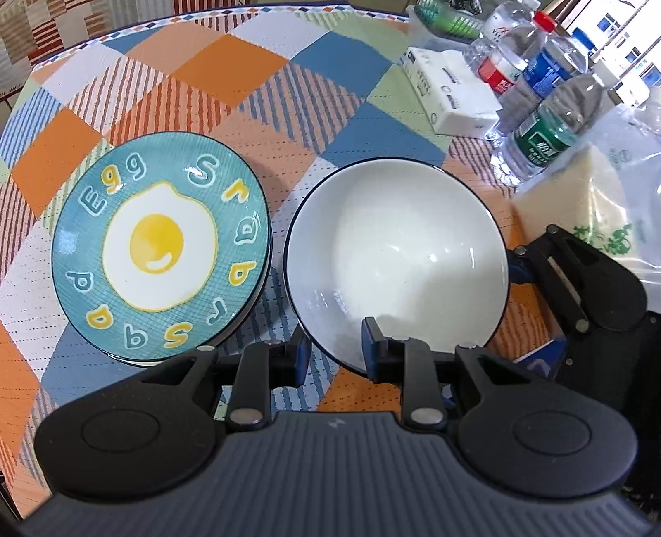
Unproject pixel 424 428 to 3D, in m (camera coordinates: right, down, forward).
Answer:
(0.019, 0.036, 0.057)

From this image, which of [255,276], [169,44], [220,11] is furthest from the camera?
[220,11]

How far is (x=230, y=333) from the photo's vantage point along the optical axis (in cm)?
21.2

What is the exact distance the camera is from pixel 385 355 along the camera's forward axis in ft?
0.338

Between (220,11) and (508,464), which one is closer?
(508,464)

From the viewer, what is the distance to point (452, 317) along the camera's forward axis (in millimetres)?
165

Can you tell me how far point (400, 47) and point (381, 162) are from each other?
1.364 feet

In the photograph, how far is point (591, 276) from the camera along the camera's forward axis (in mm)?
125

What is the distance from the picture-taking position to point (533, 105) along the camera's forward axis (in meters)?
0.295

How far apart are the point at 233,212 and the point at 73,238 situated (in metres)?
0.152

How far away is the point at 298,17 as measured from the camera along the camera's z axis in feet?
1.317

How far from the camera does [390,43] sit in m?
0.425

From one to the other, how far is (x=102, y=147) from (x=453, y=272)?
0.373m

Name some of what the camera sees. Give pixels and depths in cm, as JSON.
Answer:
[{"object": "tissue pack", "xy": [450, 95], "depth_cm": 33.3}, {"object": "egg plate", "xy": [161, 244], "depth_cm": 22.9}, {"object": "white bowl", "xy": [397, 256], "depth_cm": 17.6}, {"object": "checked tablecloth", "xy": [256, 83], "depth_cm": 33.4}]

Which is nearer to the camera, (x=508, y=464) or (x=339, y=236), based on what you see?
(x=508, y=464)

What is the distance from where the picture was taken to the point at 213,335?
19.5cm

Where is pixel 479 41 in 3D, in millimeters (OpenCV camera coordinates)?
(227, -341, 360)

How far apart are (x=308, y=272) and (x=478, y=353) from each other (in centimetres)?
8.8
